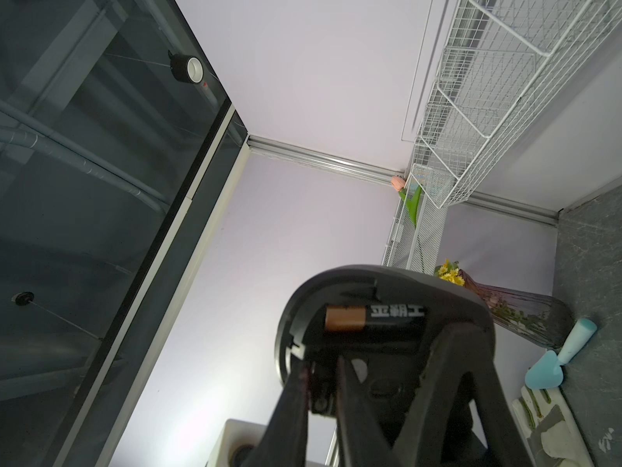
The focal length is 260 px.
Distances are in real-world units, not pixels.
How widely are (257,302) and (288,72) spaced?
561 mm

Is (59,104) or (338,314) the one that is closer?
(338,314)

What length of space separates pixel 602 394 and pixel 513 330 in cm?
15.6

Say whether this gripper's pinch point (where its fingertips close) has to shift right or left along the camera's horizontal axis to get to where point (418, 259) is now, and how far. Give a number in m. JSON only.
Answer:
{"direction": "right", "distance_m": 0.250}

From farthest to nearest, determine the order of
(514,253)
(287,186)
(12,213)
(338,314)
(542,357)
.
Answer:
1. (12,213)
2. (287,186)
3. (514,253)
4. (542,357)
5. (338,314)

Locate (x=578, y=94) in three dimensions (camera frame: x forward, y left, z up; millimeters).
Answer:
(407, -439, 212)

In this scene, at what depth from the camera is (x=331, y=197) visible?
0.82m

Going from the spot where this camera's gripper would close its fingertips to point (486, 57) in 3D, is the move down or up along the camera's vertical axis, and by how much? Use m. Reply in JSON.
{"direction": "up", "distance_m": 0.307}

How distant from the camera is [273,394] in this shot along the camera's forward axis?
2.244 feet

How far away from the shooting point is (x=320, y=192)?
83.1 centimetres

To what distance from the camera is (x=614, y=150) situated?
0.46 m

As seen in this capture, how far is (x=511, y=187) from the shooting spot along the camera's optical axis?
659 mm

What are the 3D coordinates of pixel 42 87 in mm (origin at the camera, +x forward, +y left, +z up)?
(1675, 1680, 852)

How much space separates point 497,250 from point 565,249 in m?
0.14

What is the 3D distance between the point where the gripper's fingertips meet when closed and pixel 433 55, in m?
0.50

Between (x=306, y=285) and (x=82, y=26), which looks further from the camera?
(x=82, y=26)

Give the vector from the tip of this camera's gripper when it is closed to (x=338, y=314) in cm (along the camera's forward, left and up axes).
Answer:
(0.1, -0.6, 2.1)

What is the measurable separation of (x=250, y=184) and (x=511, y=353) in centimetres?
84.8

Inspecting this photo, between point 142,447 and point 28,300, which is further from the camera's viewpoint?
point 28,300

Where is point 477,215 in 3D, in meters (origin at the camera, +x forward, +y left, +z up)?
(0.728, -0.475, 0.048)

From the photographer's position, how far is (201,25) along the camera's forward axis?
56.9 centimetres

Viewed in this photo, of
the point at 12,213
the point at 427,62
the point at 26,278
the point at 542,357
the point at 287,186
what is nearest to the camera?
the point at 427,62

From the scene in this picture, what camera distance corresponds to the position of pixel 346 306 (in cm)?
9.9

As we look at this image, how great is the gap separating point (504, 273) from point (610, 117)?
374 millimetres

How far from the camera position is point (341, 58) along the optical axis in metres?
0.50

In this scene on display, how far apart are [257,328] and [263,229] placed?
0.27m

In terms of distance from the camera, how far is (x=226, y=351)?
73.7 centimetres
